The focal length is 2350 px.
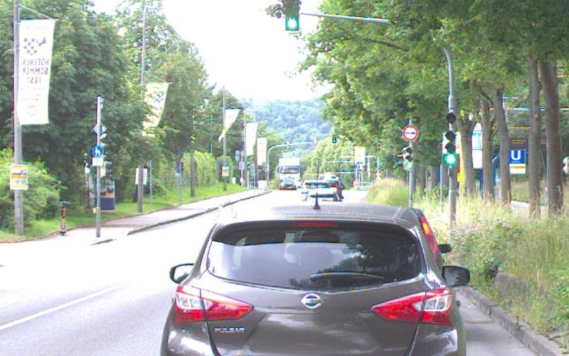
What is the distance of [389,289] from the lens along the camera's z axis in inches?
502

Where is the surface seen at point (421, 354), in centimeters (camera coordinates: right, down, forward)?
(74, 95, 1267)

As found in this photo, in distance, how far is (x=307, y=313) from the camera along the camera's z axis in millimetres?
12657

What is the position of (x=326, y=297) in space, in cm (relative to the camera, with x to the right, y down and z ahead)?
(23, 64, 1270)

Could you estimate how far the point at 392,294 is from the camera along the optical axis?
12.8m

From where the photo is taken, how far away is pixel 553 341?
24.1 m

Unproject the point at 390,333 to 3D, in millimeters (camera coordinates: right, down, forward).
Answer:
(573, 833, 12628)

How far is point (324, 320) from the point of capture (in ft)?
41.4

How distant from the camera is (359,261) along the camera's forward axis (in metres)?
12.8

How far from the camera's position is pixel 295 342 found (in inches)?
495

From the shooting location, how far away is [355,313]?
12659mm

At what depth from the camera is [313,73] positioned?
67240 millimetres
